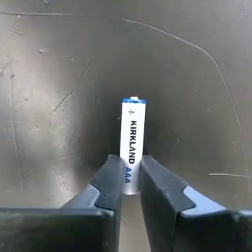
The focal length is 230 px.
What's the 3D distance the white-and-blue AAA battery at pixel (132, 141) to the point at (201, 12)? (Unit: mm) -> Approximately 63 millimeters.
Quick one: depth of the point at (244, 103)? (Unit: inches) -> About 4.3 inches from the camera.
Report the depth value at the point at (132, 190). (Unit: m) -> Depth: 0.100 meters.
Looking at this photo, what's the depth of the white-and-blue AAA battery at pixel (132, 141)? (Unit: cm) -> 9.8 centimeters.
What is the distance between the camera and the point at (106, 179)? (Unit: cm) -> Its depth is about 7.8 centimeters.
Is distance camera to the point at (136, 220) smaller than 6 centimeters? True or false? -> False.
